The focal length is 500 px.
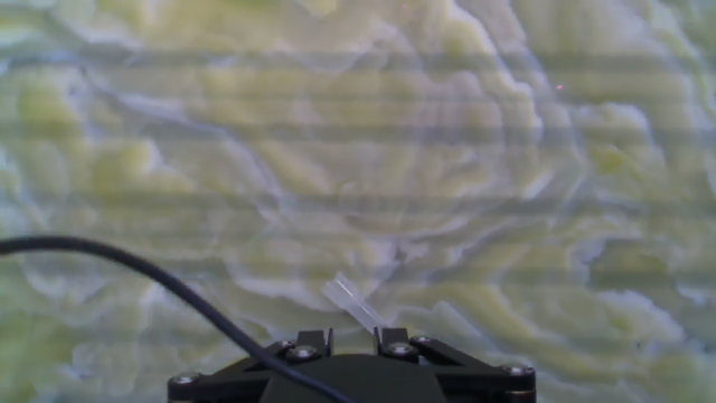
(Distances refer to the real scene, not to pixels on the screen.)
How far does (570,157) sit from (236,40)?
0.648 ft

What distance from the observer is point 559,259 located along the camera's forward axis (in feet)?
0.955

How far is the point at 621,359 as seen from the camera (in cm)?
29.6

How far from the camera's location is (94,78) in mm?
281

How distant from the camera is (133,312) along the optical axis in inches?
11.41

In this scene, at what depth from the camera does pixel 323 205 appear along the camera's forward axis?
0.942 ft

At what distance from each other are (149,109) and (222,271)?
9.9cm

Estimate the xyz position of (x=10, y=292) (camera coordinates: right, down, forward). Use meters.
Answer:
(-0.200, 0.055, 0.288)

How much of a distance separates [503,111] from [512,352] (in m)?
0.139

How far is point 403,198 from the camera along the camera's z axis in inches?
11.31

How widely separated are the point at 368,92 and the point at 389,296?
0.117 m

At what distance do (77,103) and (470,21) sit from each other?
22.2 cm

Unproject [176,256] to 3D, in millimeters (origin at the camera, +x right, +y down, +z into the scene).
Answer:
(-105, 34, 288)

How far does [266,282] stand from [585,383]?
0.195m

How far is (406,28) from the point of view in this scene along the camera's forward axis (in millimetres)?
281

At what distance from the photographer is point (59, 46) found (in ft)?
0.916

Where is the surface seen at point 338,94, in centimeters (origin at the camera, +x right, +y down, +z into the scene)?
(-1.3, -5.7, 28.3)

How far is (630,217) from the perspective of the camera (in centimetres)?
29.0
